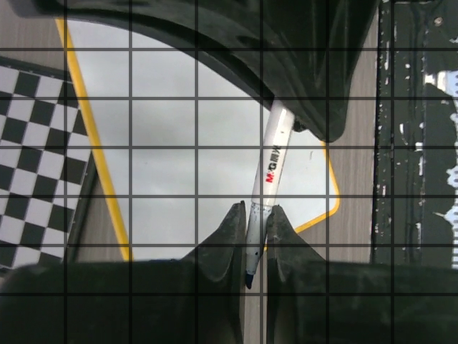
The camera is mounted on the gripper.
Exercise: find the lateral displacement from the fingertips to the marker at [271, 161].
0.7 centimetres to the right
